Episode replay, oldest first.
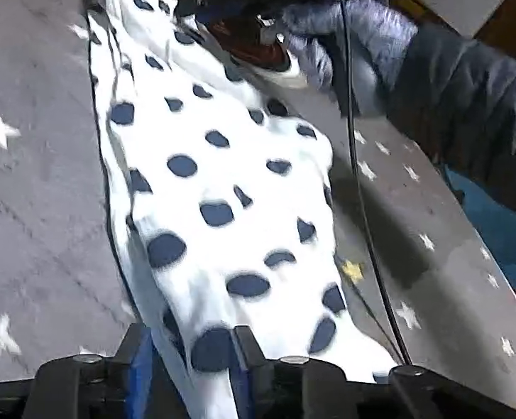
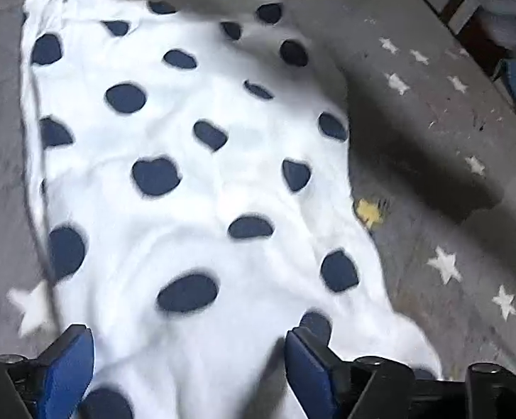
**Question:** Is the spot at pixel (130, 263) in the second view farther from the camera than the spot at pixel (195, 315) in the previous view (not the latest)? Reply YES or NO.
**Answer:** NO.

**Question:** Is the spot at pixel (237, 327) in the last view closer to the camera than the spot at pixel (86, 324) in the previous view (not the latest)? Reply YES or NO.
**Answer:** YES.

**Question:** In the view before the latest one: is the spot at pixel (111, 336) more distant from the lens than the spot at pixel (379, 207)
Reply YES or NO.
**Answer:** NO.

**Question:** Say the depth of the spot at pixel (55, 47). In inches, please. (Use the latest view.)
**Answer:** 10.0

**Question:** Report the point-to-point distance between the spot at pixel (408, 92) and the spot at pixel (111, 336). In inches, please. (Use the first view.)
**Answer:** 11.3

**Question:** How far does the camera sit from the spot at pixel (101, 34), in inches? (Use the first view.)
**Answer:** 15.6

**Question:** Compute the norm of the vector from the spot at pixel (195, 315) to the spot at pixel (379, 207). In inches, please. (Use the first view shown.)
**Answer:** 12.6

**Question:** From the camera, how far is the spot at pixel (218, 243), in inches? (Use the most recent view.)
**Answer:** 8.2

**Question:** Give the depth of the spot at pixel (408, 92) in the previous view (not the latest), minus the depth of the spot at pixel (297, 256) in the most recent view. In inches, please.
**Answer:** 6.7

